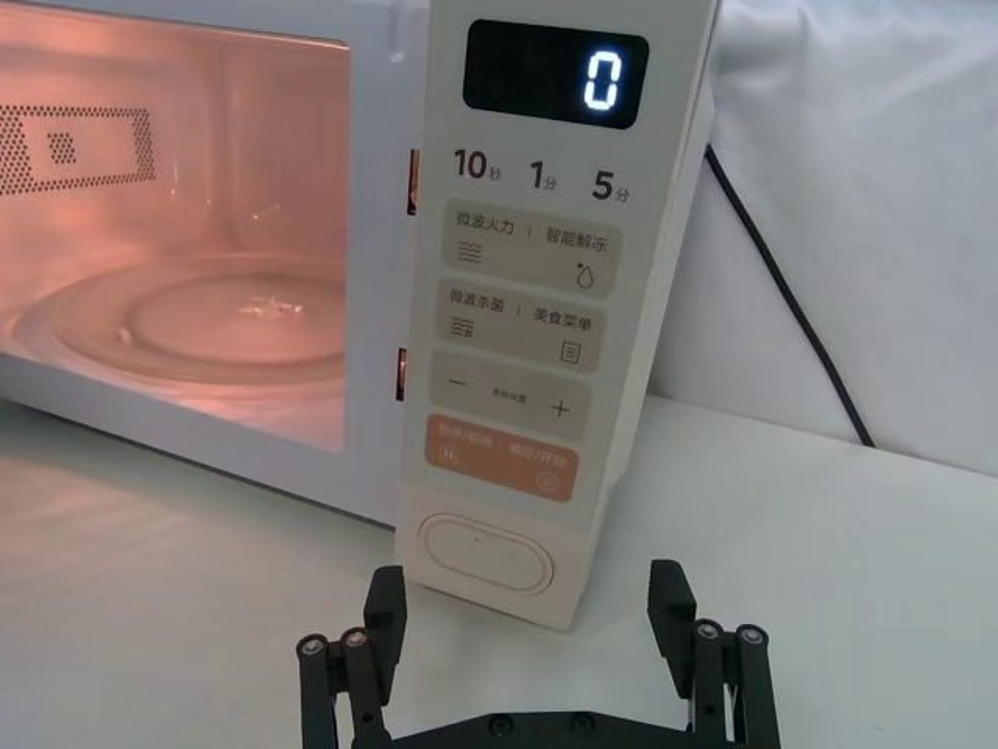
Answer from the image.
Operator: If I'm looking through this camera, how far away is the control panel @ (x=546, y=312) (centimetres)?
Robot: 20.1 cm
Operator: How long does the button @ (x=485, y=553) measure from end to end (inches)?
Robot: 2.3 in
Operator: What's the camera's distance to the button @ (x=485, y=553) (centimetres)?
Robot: 24.8 cm
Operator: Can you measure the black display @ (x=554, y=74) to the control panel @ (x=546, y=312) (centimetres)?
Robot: 7.1 cm
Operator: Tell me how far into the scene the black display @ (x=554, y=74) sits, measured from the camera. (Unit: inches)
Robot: 6.9 in
